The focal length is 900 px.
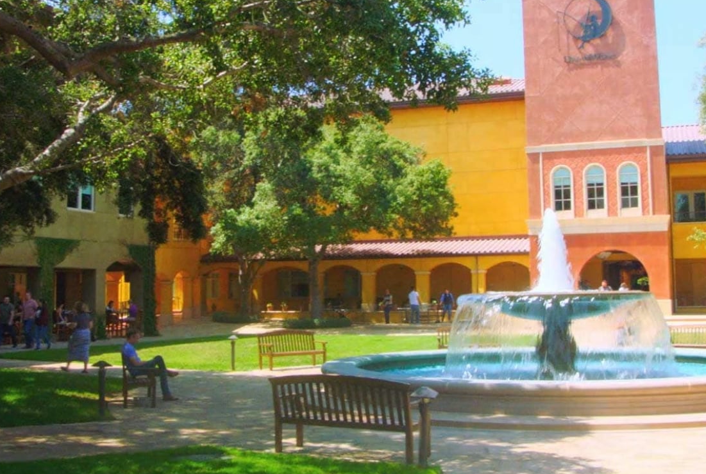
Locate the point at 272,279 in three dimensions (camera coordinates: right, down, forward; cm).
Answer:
(-426, 224, 4753)

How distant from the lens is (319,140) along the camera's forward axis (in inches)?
573

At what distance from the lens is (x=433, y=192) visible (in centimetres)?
3639

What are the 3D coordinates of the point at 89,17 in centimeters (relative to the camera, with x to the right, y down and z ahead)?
(-393, -327, 1331)

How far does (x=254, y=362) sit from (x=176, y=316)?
24535mm

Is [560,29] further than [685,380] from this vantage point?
Yes

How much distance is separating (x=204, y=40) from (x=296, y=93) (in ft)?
9.27

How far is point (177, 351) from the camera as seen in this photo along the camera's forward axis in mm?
24611

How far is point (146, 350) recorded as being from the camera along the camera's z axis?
25030 millimetres

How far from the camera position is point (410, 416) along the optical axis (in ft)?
27.4

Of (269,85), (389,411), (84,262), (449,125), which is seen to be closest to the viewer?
(389,411)

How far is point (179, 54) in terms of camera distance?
13.7 meters

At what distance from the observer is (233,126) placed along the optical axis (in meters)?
18.0

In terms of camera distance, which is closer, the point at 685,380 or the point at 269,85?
the point at 685,380

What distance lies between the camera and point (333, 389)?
28.8 feet

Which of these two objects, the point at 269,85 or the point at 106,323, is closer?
the point at 269,85

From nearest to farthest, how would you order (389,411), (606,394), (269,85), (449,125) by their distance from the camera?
1. (389,411)
2. (606,394)
3. (269,85)
4. (449,125)

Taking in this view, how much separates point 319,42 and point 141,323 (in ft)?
80.6

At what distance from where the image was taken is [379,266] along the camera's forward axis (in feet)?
139

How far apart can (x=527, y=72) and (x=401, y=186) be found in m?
7.05

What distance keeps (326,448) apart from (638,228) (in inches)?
1112

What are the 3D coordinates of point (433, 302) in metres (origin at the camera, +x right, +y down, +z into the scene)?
(3.94, 3.19, 44.23)

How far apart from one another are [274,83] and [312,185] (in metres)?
22.8
